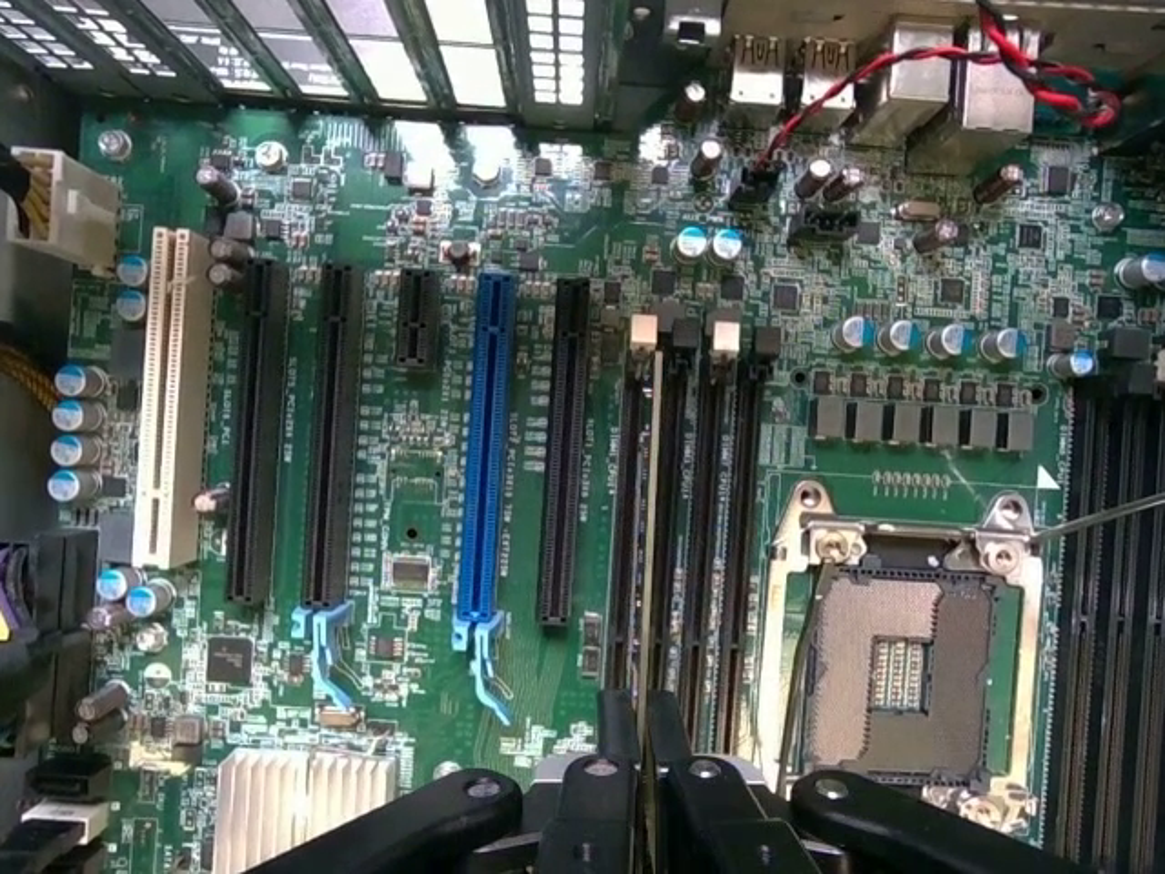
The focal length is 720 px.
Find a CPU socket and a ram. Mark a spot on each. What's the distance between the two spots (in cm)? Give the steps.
CPU socket: at (911, 663), depth ≈ 19.6 cm
Ram: at (654, 472), depth ≈ 19.2 cm
Offset in the image plane ≈ 8.9 cm
Depth offset = 19.6 − 19.2 = 0.4 cm
Distance = √(offset in the image plane² + depth offset²) = √(8.9² + 0.4²) = 8.9 cm
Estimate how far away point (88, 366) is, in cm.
18.9
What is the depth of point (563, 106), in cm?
18.4
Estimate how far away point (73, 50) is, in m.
0.170
